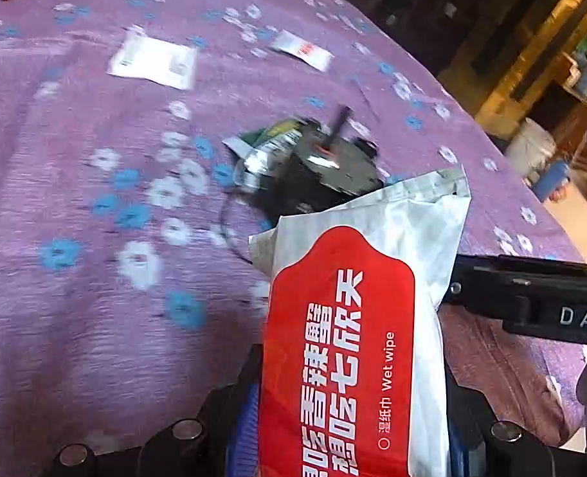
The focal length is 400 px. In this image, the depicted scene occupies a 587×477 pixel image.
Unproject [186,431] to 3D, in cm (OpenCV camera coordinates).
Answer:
(-2.4, 4.0, 7.5)

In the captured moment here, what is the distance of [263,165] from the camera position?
26.5 centimetres

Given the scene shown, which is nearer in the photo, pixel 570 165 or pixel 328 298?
pixel 328 298

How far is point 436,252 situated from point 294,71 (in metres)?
0.373

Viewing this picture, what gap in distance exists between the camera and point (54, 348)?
150mm

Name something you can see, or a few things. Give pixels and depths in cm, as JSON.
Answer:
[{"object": "dark gadget", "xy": [312, 168], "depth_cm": 21.8}, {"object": "white wet wipe pack", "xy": [357, 374], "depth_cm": 8.3}, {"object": "purple flowered tablecloth", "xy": [94, 194], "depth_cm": 21.7}]

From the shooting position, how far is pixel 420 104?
19.37 inches

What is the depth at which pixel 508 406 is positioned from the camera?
217 mm

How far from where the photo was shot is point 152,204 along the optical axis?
226 mm

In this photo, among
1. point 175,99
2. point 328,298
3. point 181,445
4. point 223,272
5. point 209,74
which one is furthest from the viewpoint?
point 209,74

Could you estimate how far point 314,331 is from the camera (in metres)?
0.092

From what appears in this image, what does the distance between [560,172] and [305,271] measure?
2715 mm

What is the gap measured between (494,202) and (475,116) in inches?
77.85

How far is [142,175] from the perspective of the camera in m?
0.240

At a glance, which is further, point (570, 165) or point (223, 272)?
point (570, 165)

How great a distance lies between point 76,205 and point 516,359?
31.4 cm

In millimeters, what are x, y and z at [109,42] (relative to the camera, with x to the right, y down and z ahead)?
(-187, -192, 326)

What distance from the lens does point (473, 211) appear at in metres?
0.356
